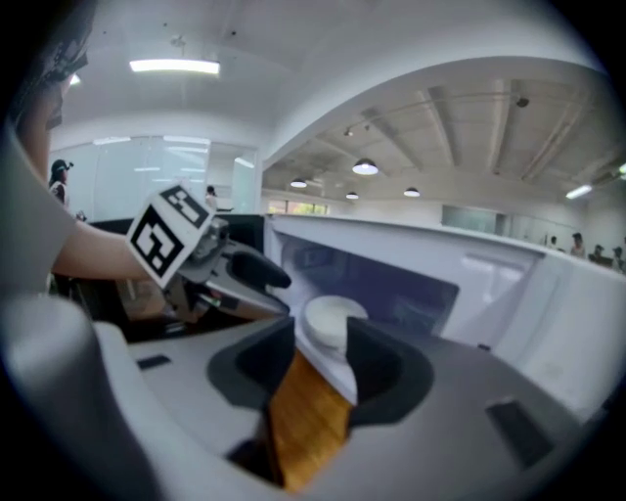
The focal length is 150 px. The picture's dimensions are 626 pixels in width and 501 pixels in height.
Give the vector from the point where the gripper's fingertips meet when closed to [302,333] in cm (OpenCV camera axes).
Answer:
(-1.7, 10.2, 13.6)

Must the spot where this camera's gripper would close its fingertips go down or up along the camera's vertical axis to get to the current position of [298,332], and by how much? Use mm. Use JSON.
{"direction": "down", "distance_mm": 102}

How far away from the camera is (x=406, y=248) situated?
3.74 inches

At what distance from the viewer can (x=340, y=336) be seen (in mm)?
188

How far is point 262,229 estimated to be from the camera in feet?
0.890

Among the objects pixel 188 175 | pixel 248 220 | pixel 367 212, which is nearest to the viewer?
pixel 248 220

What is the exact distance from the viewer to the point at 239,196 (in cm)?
291.3

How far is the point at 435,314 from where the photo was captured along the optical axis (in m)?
0.265

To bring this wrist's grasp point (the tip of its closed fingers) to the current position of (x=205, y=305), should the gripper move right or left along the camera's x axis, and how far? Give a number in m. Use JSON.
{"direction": "left", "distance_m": 0.116}

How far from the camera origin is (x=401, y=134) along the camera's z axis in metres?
2.847

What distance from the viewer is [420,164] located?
3.824m

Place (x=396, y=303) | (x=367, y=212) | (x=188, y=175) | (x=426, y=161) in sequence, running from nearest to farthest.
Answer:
(x=396, y=303) → (x=188, y=175) → (x=426, y=161) → (x=367, y=212)

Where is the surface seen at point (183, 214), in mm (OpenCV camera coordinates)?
(-129, -32, 113)

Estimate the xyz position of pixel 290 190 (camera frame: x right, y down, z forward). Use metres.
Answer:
(-0.905, -2.045, 5.051)

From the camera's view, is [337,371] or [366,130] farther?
[366,130]

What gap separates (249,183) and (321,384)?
3.275 m

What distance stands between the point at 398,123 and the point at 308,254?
403.2 centimetres

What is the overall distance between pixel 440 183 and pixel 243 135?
5.437 m

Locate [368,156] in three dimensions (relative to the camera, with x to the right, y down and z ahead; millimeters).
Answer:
(1627, -2858, 4052)

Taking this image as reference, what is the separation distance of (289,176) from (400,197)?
396.7 centimetres

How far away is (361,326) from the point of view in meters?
0.096

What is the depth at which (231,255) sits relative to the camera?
0.592 ft

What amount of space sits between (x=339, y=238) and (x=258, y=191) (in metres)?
3.112

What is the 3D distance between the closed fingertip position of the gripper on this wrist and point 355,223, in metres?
0.088

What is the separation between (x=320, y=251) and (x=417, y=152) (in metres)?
4.922

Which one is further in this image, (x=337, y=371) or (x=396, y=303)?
(x=396, y=303)

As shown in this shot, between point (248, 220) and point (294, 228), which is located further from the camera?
point (248, 220)
